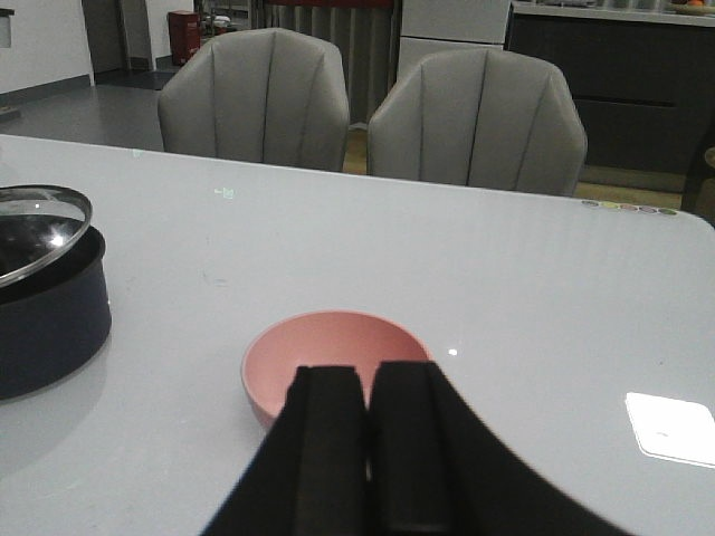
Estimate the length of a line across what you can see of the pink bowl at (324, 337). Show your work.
Actual size ≈ 13.3 cm
Edge pixels: (244, 382), (413, 336)
Size in pixels = √((413 − 244)² + (382 − 336)²) = 175 px
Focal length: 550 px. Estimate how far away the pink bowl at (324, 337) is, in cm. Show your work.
Depth = focal length × actual size ÷ size in pixels = 550 × 13.3 ÷ 175 = 41.8 cm
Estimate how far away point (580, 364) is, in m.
0.50
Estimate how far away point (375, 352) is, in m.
0.44
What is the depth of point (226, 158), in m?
1.46
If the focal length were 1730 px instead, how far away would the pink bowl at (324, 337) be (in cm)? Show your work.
Depth = focal length × actual size ÷ size in pixels = 1730 × 13.3 ÷ 175 = 131.5 cm
